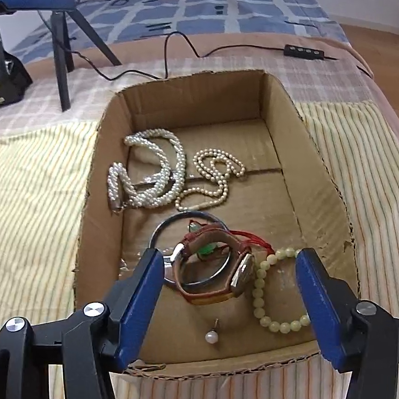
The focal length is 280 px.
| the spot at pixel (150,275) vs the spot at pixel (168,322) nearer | spot at pixel (150,275) |
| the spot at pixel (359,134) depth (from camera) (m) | 0.28 |
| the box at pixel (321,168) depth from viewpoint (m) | 0.19 |
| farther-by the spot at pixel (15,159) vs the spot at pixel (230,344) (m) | 0.14 |
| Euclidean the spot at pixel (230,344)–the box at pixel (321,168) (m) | 0.14 |
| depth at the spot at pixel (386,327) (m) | 0.06 |
